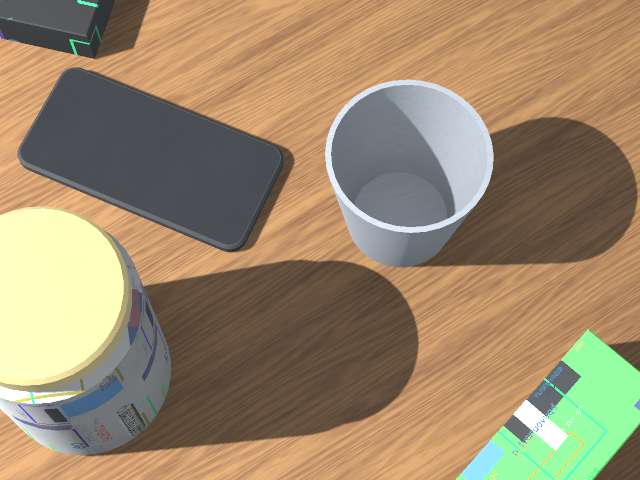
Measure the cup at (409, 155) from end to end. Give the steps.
Physical size ≈ 9.0 cm
Edge pixels: (350, 231), (457, 95)
Size in the image = √((457 − 350)² + (231 − 95)²) = 173 px
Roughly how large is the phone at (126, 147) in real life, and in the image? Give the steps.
Physical size ≈ 14.3 cm
Edge pixels: (40, 111), (264, 204)
Size in the image = √((264 − 40)² + (204 − 111)²) = 243 px
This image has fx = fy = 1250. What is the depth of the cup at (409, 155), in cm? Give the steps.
Distance from the camera = focal length × physical size / size in the image = 1250 × 9.0 / 173 = 65.0 cm
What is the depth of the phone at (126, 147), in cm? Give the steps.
Distance from the camera = focal length × physical size / size in the image = 1250 × 14.3 / 243 = 73.6 cm
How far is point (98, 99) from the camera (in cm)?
72.8
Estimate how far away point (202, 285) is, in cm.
69.6
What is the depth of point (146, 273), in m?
0.70
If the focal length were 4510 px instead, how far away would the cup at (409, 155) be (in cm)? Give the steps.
Distance from the camera = focal length × physical size / size in the image = 4510 × 9.0 / 173 = 234.6 cm
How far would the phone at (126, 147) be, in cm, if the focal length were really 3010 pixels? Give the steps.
Distance from the camera = focal length × physical size / size in the image = 3010 × 14.3 / 243 = 177.1 cm
